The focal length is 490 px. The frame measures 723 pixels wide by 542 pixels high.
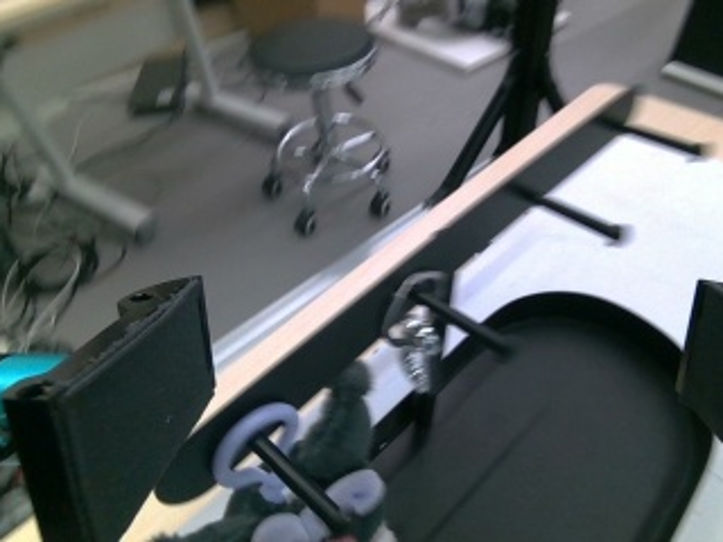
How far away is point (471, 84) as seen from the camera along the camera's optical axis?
6.227ft

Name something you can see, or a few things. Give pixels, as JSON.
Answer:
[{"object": "silver carabiner", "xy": [416, 328]}]

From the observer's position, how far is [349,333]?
150 millimetres

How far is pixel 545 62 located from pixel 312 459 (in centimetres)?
134.1

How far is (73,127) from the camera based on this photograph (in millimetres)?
1901

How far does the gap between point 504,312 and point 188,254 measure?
1.194 metres

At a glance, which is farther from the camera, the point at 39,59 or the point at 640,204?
the point at 39,59

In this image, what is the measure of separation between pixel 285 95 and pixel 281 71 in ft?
2.906

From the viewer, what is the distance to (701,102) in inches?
66.60

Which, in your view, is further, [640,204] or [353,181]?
[353,181]

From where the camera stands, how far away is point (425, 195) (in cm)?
147.4

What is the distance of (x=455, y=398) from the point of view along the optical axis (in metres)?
0.327

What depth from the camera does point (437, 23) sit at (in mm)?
2186

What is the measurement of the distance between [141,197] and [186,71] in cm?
72.1

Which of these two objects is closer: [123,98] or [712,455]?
[712,455]

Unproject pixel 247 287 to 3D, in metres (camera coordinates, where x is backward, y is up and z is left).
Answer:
(-1.294, -0.044, 0.292)

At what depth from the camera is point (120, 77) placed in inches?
84.72

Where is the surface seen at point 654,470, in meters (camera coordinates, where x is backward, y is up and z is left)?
(-0.282, -0.121, -0.177)
